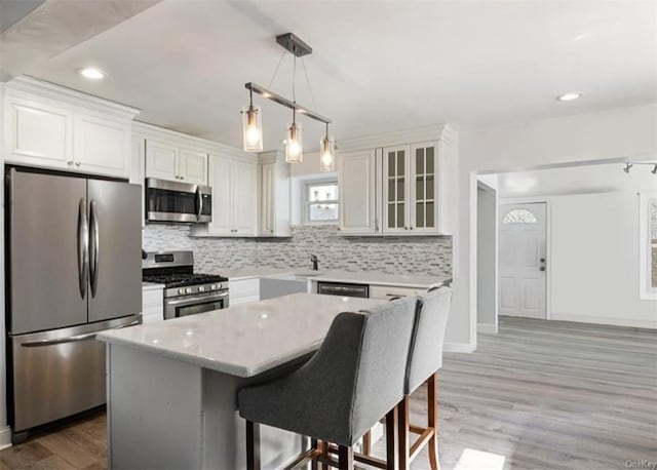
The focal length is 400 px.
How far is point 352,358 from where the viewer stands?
4.35 ft

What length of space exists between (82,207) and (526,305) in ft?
20.7

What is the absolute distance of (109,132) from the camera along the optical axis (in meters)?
3.10

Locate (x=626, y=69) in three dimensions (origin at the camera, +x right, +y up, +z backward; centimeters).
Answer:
(199, 111, -268)

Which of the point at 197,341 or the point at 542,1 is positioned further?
the point at 542,1

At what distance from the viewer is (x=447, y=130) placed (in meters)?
4.12

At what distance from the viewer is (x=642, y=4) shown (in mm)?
1923

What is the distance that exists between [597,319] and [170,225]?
609cm

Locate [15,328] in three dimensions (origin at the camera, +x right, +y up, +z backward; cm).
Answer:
(-190, -57, -244)

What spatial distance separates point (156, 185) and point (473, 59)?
286 cm

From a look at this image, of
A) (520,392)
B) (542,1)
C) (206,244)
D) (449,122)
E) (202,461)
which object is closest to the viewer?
(202,461)

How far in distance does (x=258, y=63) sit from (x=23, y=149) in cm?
161

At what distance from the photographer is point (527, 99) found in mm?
3273

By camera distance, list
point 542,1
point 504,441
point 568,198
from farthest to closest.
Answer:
point 568,198
point 504,441
point 542,1

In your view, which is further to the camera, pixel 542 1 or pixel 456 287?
pixel 456 287

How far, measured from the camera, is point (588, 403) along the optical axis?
3.03m

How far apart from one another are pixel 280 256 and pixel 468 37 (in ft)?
12.1

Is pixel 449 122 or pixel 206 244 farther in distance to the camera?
pixel 206 244

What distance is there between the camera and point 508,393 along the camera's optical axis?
3.24m

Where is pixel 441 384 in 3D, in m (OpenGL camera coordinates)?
(0.97, -1.28, -3.44)

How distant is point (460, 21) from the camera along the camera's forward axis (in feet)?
6.71

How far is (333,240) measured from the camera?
499cm

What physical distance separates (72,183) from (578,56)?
3.34 m
